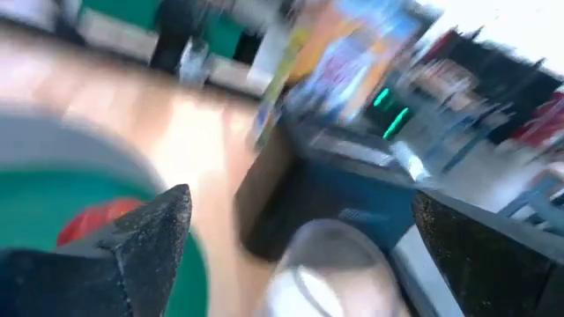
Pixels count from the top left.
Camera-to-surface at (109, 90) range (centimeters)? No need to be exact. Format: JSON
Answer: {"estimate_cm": 48}
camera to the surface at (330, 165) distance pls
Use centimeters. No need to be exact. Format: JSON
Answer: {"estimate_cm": 28}
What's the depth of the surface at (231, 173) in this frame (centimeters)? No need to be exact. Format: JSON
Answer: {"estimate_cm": 45}
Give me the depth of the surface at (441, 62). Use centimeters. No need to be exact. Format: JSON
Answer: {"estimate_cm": 327}
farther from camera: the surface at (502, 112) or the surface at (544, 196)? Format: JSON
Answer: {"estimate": "surface at (502, 112)"}
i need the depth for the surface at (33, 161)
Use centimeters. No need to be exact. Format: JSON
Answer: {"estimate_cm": 31}
